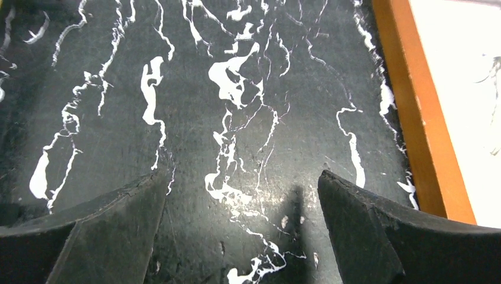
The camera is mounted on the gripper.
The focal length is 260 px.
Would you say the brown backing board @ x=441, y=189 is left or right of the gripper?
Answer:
Confirmed: right.
